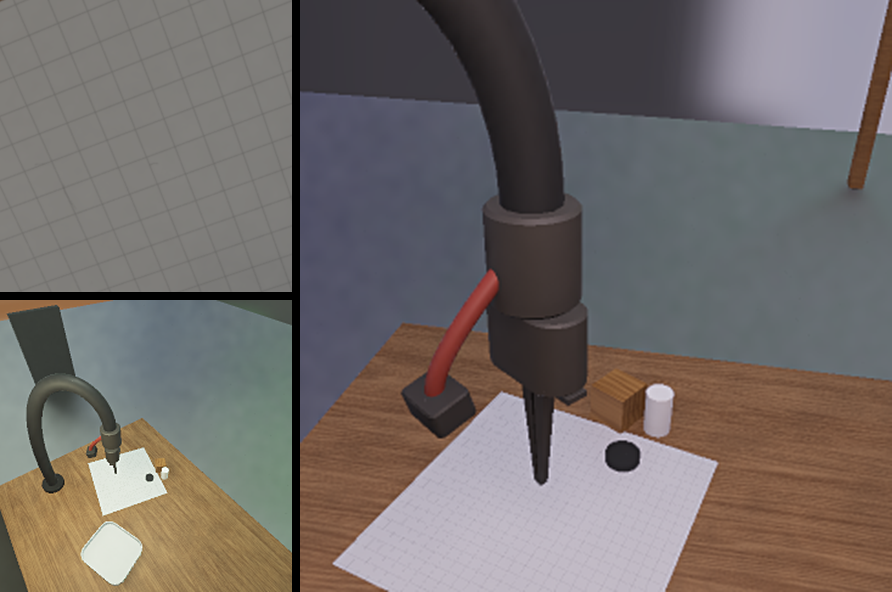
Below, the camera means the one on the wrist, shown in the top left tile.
What's the z-distance of point (10,216) from the camera in millimeters? Answer in a sentence.
Answer: The depth is 205 millimeters.
Depth to point (81,224), please. (in millimeters) Tell me briefly.
Answer: Roughly 205 millimeters from the viewpoint.
what depth is point (117,157) at
(in millimeters) Answer in a sentence.
Answer: It's roughly 198 millimeters from the lens.
Measure point (291,58) to point (10,216), straight line. (in millimeters) Answer in a sentence.
Answer: I'd say 124 millimeters.
Let me know the depth of point (149,24). (in millimeters) Answer in a sentence.
Answer: It's about 186 millimeters away.
From where this photo was taken, how far away is point (291,58) in millimeters? Tell me briefly.
Answer: Somewhere near 188 millimeters.
